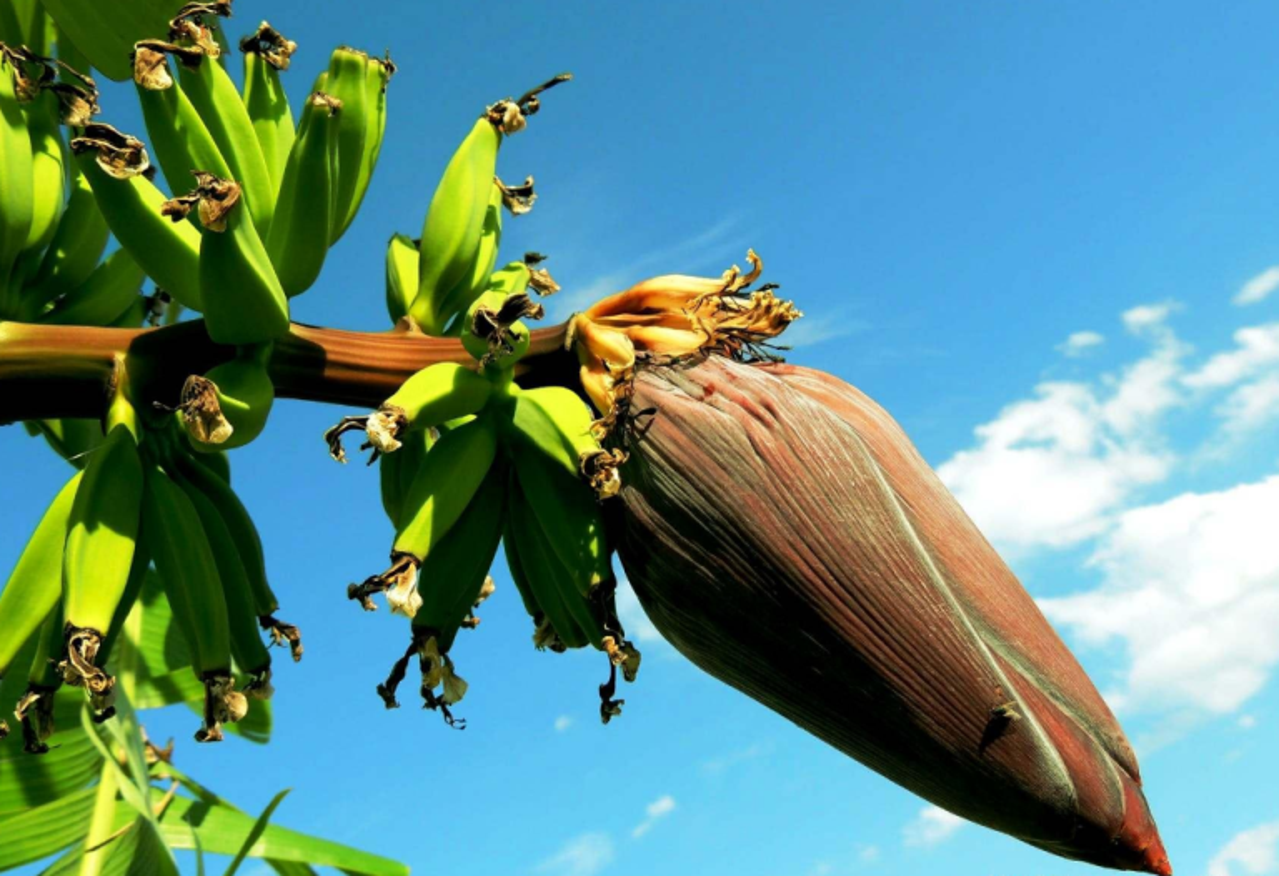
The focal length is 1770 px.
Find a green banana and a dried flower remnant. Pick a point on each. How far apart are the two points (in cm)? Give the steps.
Green banana: at (102, 552), depth ~ 71.8 cm
Dried flower remnant: at (675, 327), depth ~ 78.9 cm
Gap in the image plane ~ 25.3 cm
Depth gap = 78.9 - 71.8 = 7.1 cm
Total distance = sqrt(gap in the image plane**2 + depth gap**2) = sqrt(25.3**2 + 7.1**2) = 26.3 cm
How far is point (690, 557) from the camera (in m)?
0.717
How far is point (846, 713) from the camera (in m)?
0.704
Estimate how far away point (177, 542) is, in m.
0.743
